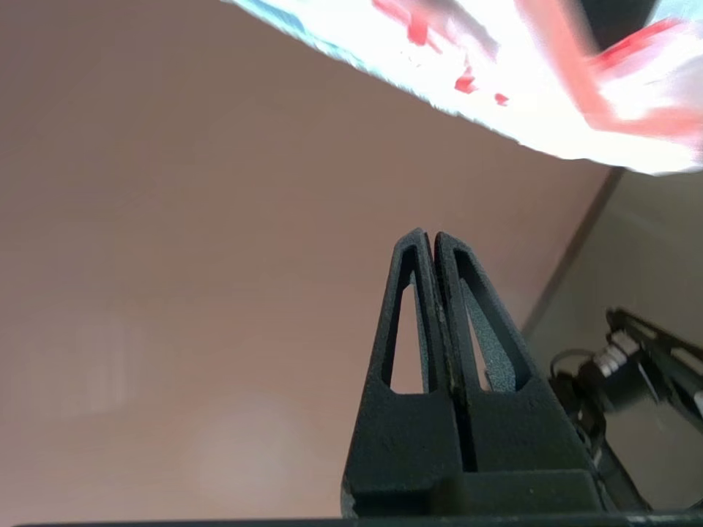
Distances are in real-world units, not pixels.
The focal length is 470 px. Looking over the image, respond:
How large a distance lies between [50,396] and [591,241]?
3.400 feet

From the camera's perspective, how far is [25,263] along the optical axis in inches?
34.27

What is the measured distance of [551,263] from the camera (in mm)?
826

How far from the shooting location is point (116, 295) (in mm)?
874

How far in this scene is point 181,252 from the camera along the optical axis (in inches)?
33.41

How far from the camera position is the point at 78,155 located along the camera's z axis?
0.817 meters

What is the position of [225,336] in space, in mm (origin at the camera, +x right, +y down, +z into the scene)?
(-225, 132, 883)

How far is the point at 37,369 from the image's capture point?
92.1cm

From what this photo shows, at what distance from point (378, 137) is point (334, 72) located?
12.2cm

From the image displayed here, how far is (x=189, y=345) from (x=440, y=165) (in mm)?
552

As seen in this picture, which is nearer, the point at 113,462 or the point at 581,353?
the point at 581,353

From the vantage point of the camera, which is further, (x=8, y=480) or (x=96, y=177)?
(x=8, y=480)

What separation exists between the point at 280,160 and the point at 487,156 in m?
0.344

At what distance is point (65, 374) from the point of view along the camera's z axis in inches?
36.06

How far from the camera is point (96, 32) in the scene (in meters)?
0.764

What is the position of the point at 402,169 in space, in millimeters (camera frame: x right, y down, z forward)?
(87, -158, 791)

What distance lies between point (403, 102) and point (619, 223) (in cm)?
44.4

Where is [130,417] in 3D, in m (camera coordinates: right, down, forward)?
(-0.414, 0.291, 0.935)

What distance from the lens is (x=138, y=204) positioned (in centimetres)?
83.1

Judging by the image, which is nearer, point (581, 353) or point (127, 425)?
point (581, 353)

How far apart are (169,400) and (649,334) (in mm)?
825
